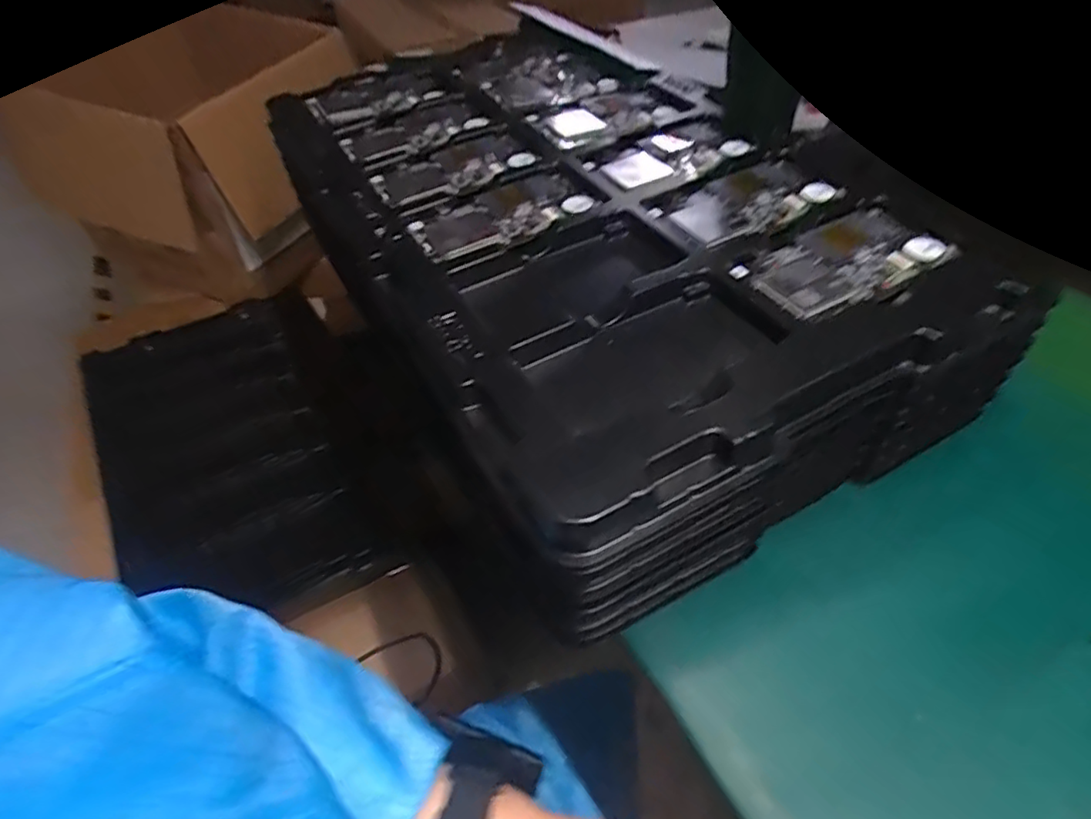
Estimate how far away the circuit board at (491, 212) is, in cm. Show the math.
Edges: (423, 252), (586, 192)
Actual span ≈ 12.2 cm
Span in pixels = √((586 − 423)² + (252 − 192)²) = 174 px
Focal length ≈ 610 px
Depth = focal length × actual span ÷ span in pixels = 610 × 12.2 ÷ 174 = 42.8 cm
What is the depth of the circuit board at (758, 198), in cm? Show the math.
Edges: (649, 209), (843, 193)
Actual span ≈ 13.3 cm
Span in pixels = √((843 − 649)² + (209 − 193)²) = 195 px
Depth = focal length × actual span ÷ span in pixels = 610 × 13.3 ÷ 195 = 41.6 cm
